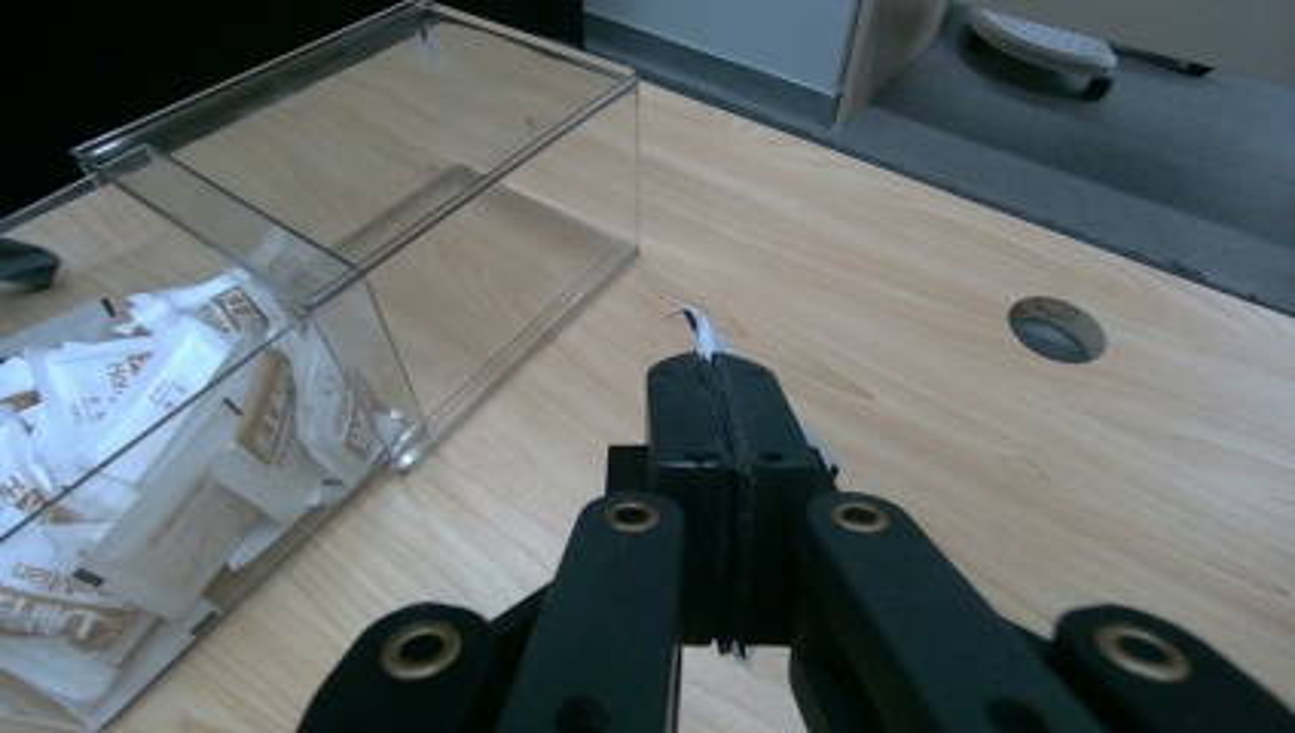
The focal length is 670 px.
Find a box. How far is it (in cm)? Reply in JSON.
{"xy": [429, 142], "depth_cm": 42.6}
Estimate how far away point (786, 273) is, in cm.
38.4
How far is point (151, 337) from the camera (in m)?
0.28
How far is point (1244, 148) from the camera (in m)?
1.50
